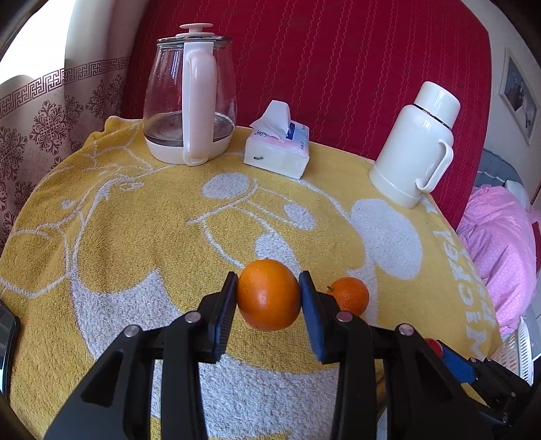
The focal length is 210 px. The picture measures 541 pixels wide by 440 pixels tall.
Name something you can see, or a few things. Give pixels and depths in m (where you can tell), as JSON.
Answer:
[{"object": "yellow towel", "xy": [133, 220], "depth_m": 0.183}, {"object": "glass kettle", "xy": [188, 104]}, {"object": "tissue pack", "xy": [277, 148], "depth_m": 0.281}, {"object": "white flask", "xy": [417, 145], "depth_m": 0.275}, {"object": "smaller orange", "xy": [350, 295], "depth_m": 0.150}]

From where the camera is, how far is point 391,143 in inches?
12.74

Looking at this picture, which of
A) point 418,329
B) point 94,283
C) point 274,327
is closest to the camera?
point 274,327

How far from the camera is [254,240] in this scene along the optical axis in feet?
0.675

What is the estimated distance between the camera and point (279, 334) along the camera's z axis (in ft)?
0.482

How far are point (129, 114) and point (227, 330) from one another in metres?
0.900

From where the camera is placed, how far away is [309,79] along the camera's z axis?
581mm

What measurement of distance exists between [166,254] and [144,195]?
0.087 meters

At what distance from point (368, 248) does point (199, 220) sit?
19.7cm

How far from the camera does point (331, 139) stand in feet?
2.247

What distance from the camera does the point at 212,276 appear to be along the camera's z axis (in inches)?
6.65

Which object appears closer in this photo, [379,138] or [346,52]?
[346,52]

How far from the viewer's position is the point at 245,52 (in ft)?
1.725

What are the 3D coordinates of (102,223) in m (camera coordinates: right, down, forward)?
(-0.171, 0.003, 0.163)

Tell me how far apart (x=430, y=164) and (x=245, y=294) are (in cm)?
35.8

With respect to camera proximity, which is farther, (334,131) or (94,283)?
(334,131)

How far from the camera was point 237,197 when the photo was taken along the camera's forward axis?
24.4 centimetres

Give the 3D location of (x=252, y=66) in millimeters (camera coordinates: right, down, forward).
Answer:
(-58, -505, 554)
